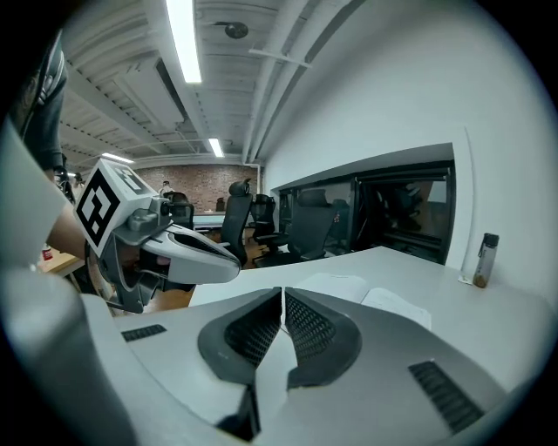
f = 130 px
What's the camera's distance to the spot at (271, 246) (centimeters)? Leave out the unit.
136.6

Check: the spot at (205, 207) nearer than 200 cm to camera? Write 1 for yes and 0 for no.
0

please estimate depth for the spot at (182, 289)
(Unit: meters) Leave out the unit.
0.142

